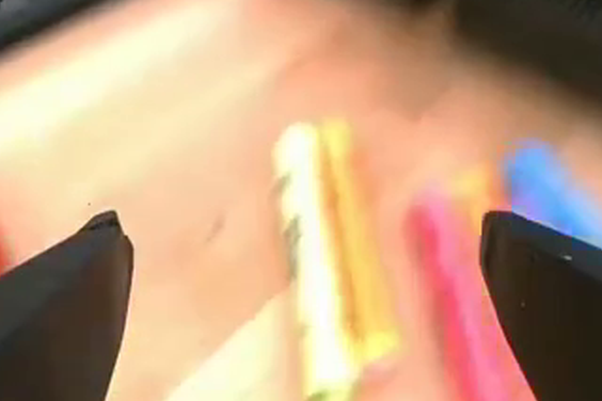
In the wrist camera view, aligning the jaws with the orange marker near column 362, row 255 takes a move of thirty-eight millimetres right and eighty millimetres down.
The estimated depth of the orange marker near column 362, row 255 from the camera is two hundred fifty-three millimetres.
